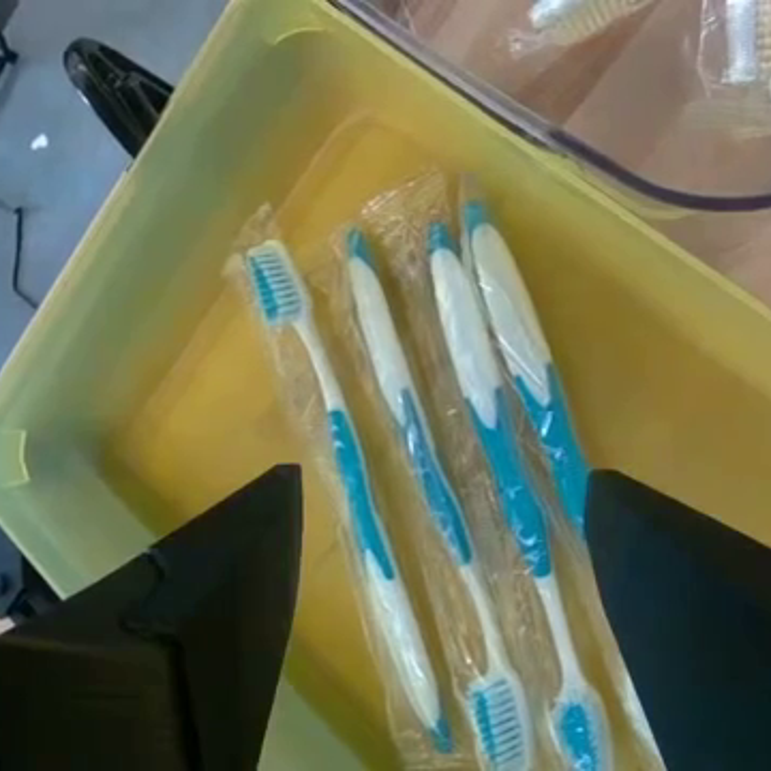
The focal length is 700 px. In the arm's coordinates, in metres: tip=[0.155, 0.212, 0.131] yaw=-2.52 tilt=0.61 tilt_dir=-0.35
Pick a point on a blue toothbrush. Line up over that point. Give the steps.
Blue toothbrush: at (577, 716)
Going straight down, the gripper lands at: (549, 502)
Offset right in the image ≈ 0.005 m
Offset up in the image ≈ -0.060 m
Image right, in the arm's axes = (cos(yaw), sin(yaw)) = (cos(-2.52), sin(-2.52)) = (-0.813, -0.582)
Image up, in the arm's axes = (-sin(yaw), cos(yaw)) = (0.582, -0.813)
Move = offset right * image right + offset up * image up = 0.005 * (-0.813, -0.582) + (-0.060) * (0.582, -0.813) = (-0.039, 0.046) m
Goal = tip + move = (0.155, 0.212) + (-0.039, 0.046) = (0.116, 0.258) m
Distance to move = sqrt((-0.039)^2 + 0.046^2) = 0.060 m
Lined up to begin with (within 0.02 m)? 0.060 >= 0.02, so no
